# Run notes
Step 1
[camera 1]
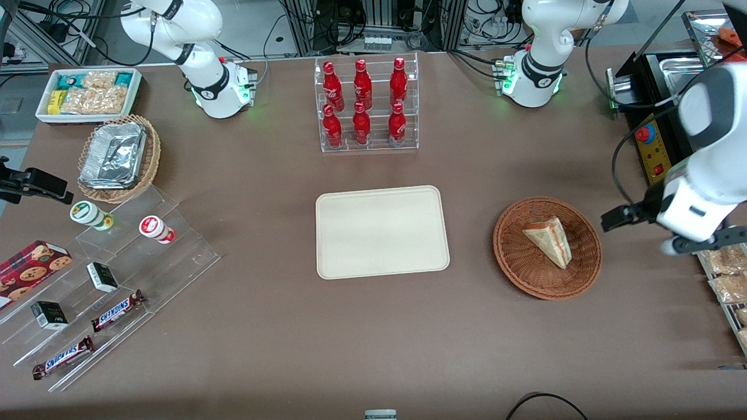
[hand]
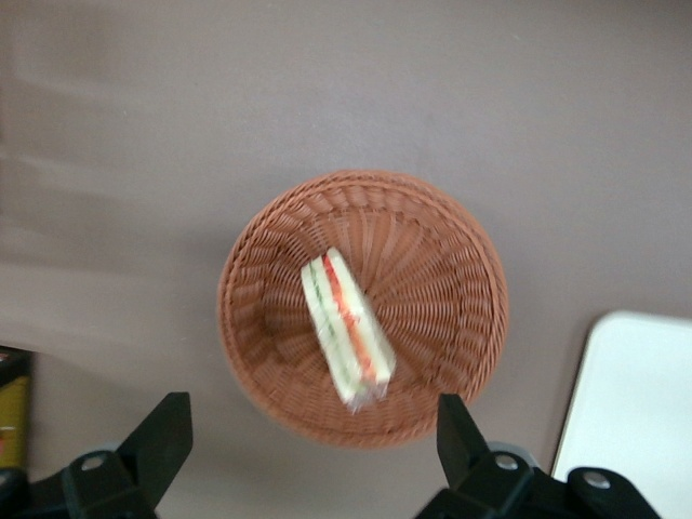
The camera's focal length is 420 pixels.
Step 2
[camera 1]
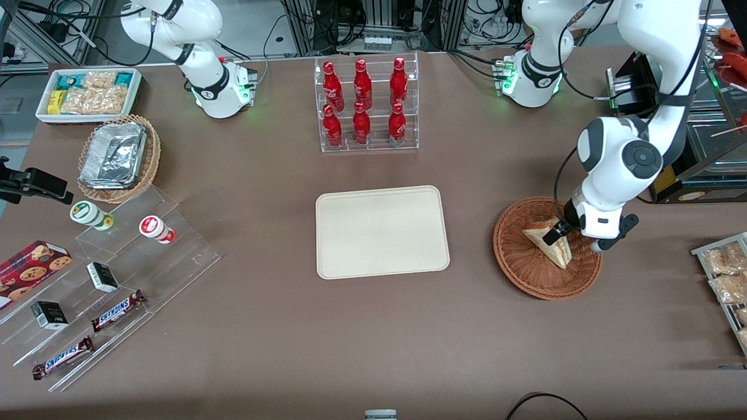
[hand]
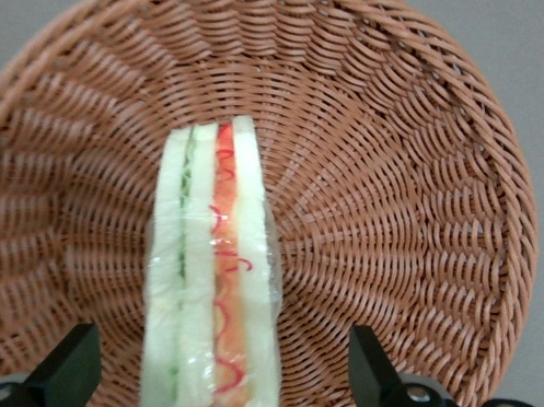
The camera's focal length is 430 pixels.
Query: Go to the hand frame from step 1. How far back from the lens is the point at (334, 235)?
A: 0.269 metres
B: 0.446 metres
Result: B
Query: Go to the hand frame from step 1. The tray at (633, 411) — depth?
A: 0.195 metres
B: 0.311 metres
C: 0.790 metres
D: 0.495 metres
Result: D
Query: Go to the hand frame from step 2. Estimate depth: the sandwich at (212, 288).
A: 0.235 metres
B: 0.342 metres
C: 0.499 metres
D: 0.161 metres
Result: D
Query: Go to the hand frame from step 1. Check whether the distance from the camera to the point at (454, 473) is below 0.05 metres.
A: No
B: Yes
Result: A
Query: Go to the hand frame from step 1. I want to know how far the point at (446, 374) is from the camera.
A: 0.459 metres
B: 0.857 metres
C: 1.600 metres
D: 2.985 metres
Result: A
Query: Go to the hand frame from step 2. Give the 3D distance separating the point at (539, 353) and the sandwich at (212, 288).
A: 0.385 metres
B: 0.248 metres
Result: B
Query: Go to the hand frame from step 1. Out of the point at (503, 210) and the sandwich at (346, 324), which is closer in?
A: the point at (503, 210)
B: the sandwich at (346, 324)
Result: B
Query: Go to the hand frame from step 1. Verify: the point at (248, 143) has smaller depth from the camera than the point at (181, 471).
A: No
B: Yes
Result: B
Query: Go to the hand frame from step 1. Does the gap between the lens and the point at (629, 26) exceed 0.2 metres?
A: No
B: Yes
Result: B
